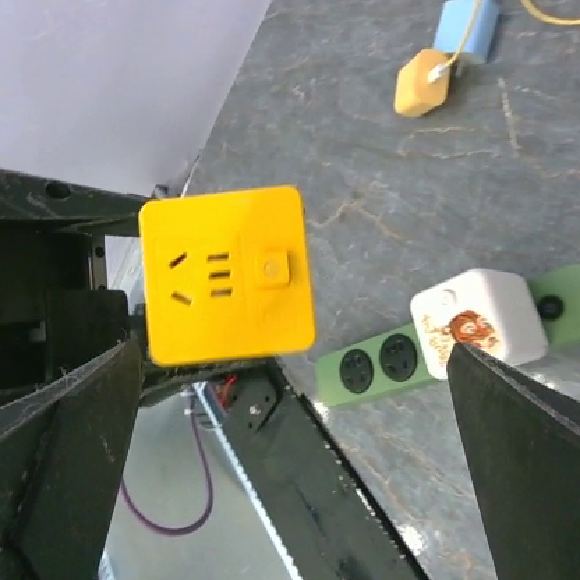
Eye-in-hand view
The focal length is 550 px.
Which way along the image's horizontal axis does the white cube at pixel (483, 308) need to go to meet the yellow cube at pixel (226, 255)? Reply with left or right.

Left.

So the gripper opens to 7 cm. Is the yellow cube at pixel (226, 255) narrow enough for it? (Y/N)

Y.

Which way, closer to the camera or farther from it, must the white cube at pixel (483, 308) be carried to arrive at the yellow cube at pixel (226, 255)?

Closer.

